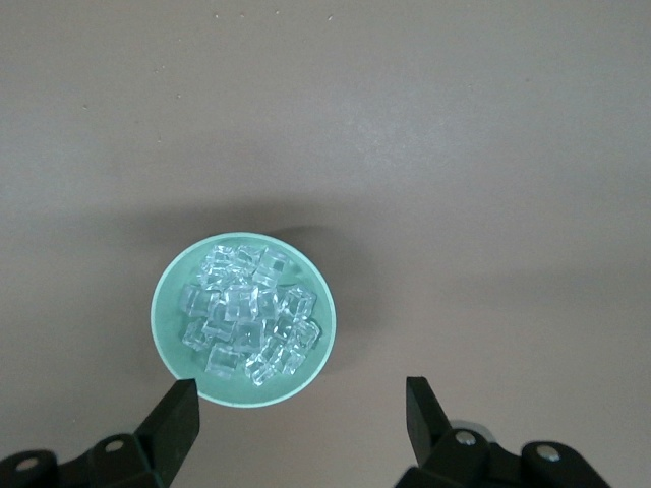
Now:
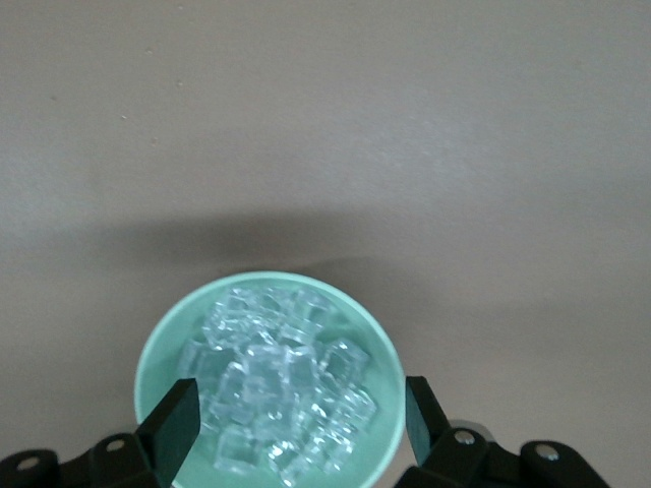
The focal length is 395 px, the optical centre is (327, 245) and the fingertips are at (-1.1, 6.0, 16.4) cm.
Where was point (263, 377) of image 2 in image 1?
[239, 306]
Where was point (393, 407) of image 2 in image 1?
[329, 329]
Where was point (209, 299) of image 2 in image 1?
[200, 253]
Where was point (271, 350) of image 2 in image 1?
[244, 287]
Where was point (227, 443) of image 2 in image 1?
[214, 356]
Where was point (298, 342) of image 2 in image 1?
[266, 285]
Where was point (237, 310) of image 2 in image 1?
[221, 260]
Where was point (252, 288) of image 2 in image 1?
[232, 246]
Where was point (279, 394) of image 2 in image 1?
[250, 319]
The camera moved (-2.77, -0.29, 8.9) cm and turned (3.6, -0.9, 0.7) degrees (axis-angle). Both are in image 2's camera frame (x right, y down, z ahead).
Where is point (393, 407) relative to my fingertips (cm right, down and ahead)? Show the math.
Match in image 1: (329, 329)
Lens distortion: small
Corrected for the turn = (329, 329) rotated by (-3.6, 0.9, -0.7) degrees = (336, 355)
Parallax in x = 336 - 393 = -57 px
Pixels from centre = 336 - 327 = 9 px
Depth = (focal length * move right - pixels from centre * move ahead) / parallax = (395 * (-2.77) - 9 * 8.9) / (-57) = (-1094.15 - 80.1) / (-57) = -1174.25 / (-57) = 20.6 cm
Right of the camera = (x - centre x) * depth / focal length = (393 - 327) * 20.6 / 395 = 3.4 cm
Down from the camera = (y - centre y) * depth / focal length = (407 - 245) * 20.6 / 395 = 8.4 cm
From the fingertips = (right, down, depth) - fingertips = (3.4, 8.4, 20.6) - (-1.1, 6.0, 16.4) = (4.5, 2.4, 4.2) cm
If I closed now, would that point be between the fingertips? no
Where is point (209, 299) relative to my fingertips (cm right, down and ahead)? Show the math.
Match in image 1: (200, 253)
Lens distortion: small
Corrected for the turn = (200, 253) rotated by (-3.6, 0.9, -0.7) degrees = (207, 279)
Parallax in y = 279 - 299 = -20 px
Pixels from centre = 279 - 245 = 34 px
Depth = (focal length * move down - pixels from centre * move ahead) / parallax = (395 * (-0.29) - 34 * 8.9) / (-20) = (-114.55 - 302.6) / (-20) = -417.15 / (-20) = 20.9 cm
Right of the camera = (x - centre x) * depth / focal length = (209 - 327) * 20.9 / 395 = -6.2 cm
Down from the camera = (y - centre y) * depth / focal length = (299 - 245) * 20.9 / 395 = 2.9 cm
From the fingertips = (right, down, depth) - fingertips = (-6.2, 2.9, 20.9) - (-1.1, 6.0, 16.4) = (-5.1, -3.1, 4.5) cm
If I closed now, would that point be between the fingertips? no
